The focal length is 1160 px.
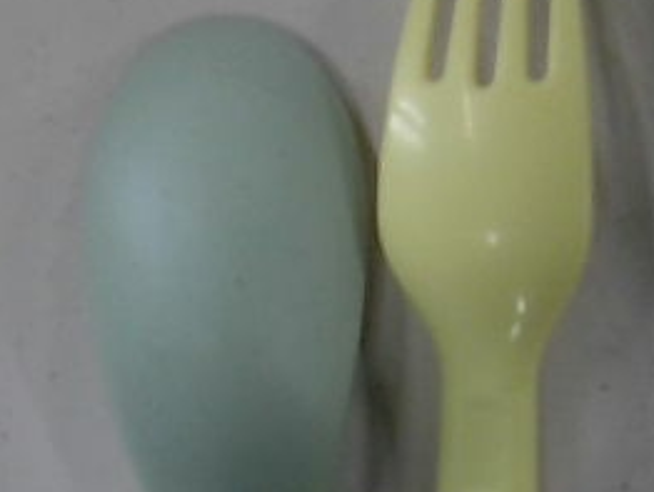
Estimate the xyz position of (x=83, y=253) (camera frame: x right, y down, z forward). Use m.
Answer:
(-0.032, 0.001, 0.154)

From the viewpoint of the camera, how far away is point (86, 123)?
0.504ft

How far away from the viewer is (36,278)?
15.5 cm

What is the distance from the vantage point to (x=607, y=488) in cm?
15.7

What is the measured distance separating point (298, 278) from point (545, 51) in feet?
0.137

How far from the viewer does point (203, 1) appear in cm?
15.2

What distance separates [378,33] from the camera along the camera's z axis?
0.151 metres

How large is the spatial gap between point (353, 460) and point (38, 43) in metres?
0.069

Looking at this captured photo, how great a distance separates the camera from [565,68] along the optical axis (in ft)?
0.454

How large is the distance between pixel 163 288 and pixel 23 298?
22mm

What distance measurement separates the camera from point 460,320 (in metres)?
0.141

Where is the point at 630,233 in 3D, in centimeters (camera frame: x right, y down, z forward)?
(4.1, -0.2, 15.4)

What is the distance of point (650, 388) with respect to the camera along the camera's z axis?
15.6cm

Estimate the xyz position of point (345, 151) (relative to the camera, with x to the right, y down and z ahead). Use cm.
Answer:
(0.2, -1.2, 15.0)

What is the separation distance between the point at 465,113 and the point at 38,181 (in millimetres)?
57

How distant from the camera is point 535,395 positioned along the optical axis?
0.469 feet

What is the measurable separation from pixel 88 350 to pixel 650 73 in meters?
0.083

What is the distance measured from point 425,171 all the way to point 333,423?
3.4cm
